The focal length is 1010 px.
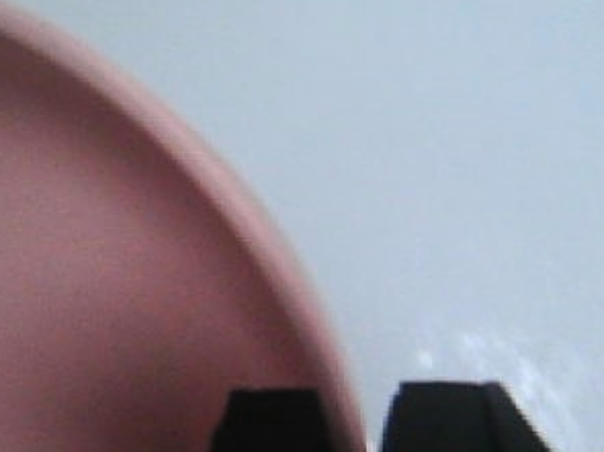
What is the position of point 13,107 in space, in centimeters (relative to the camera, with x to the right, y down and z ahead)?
(-3.8, -1.6, 13.3)

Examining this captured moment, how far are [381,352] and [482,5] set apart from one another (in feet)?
0.821

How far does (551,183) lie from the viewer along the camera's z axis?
47.5 cm

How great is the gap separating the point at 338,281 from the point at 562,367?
0.099 meters

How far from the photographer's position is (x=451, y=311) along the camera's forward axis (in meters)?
0.424

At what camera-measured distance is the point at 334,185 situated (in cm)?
47.3

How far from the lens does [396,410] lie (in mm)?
107

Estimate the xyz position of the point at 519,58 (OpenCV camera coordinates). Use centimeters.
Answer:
(11.7, -9.1, 53.8)

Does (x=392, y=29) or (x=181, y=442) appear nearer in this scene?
(x=181, y=442)

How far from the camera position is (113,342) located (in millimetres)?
151

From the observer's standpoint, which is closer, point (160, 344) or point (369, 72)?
point (160, 344)

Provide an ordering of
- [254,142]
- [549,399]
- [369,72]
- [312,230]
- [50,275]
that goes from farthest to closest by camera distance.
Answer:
[369,72] > [254,142] > [312,230] > [549,399] > [50,275]

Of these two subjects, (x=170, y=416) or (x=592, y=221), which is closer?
(x=170, y=416)

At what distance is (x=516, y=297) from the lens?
0.429 metres

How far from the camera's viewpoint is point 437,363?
406 millimetres

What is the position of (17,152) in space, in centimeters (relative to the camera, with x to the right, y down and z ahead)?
(-3.9, -1.0, 14.0)

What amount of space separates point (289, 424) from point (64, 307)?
0.197 ft

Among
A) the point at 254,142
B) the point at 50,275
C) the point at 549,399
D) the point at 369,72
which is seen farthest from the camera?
the point at 369,72

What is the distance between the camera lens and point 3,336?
15.4 cm

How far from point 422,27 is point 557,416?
251 millimetres

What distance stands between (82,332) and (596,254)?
0.335 m

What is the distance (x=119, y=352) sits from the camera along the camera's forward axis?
0.152m
